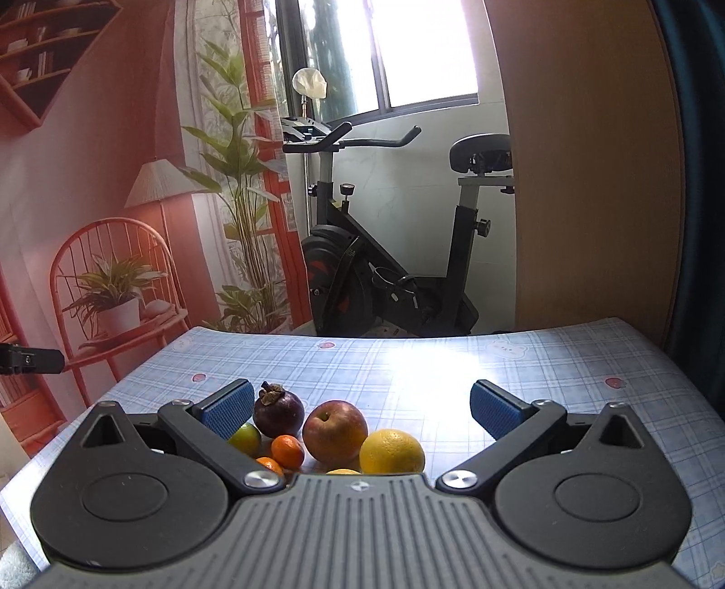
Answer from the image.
point <239, 159> depth beyond the red apple at <334, 431> - 75.8 centimetres
the small tangerine at <288, 451> camera distance - 31.2 centimetres
the wooden panel at <589, 181> distance from viewpoint - 44.4 centimetres
